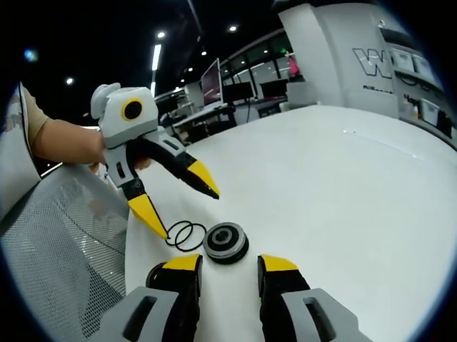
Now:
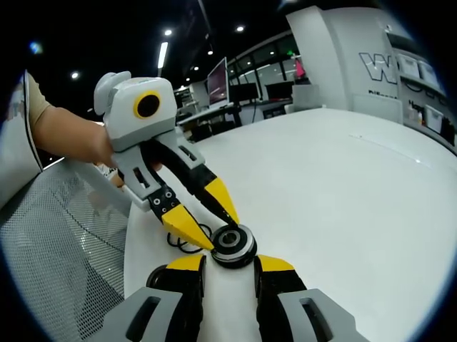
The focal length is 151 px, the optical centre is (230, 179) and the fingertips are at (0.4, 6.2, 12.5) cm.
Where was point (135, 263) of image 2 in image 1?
[135, 265]
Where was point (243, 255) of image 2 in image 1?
[235, 251]
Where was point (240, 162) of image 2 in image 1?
[236, 162]
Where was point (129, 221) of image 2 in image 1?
[128, 224]
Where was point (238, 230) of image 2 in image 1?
[230, 228]
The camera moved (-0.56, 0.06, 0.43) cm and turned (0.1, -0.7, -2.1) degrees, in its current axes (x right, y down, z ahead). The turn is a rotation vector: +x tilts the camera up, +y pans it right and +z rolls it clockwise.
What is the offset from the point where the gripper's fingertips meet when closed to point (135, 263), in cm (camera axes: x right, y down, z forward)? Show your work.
Same point in image 1: (135, 265)
Lens distortion: too large to triangulate
Depth by eye ≈ 13.7 cm
Right of the camera ≈ -11.8 cm
Down from the camera ≈ 10.4 cm
Offset = (right, down, depth) - fingertips = (-11.8, 10.4, 13.7) - (0.4, 6.2, 12.5) = (-12.2, 4.2, 1.2) cm
If I closed now, would that point be between the fingertips? no
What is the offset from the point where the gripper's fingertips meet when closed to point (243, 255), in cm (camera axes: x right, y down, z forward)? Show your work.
Same point in image 1: (235, 251)
Lens distortion: small
With the camera's turn undone = (235, 251) rotated by (-0.1, 0.7, 2.1) degrees = (234, 252)
Shift in x = 234 - 243 = -9 px, too small to triangulate
Depth by eye ≈ 11.4 cm
Right of the camera ≈ 1.1 cm
Down from the camera ≈ 6.4 cm
Offset = (right, down, depth) - fingertips = (1.1, 6.4, 11.4) - (0.4, 6.2, 12.5) = (0.7, 0.2, -1.1) cm
If I closed now, would that point be between the fingertips? yes
